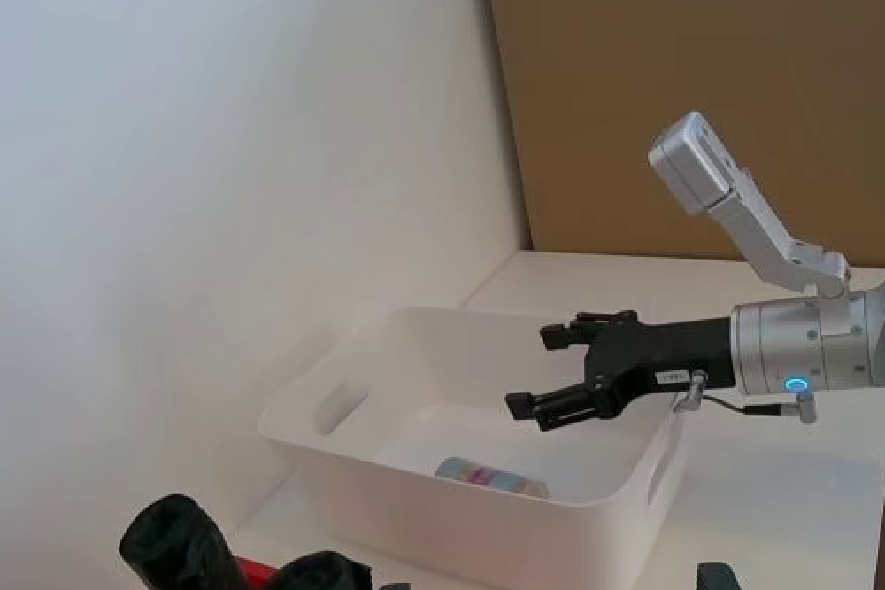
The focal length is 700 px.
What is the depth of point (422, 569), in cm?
52.4
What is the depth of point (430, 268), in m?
0.817
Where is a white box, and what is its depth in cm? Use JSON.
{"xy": [407, 395], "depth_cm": 67.3}
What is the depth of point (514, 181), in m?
0.961
